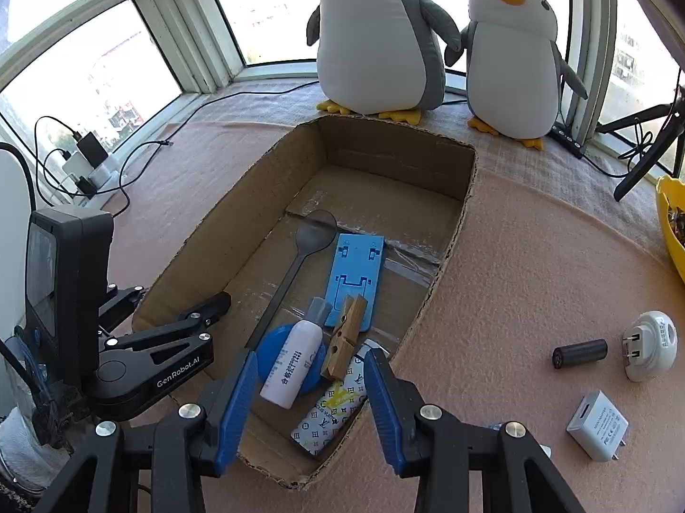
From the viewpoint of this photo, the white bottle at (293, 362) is seventeen centimetres away.
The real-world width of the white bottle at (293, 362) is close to two centimetres.
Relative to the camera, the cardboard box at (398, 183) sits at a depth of twenty-six centimetres.
